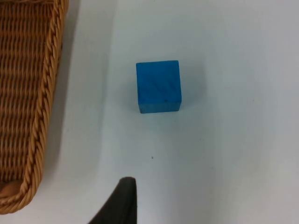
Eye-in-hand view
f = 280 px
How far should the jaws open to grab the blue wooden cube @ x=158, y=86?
5 centimetres
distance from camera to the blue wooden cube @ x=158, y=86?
32 centimetres
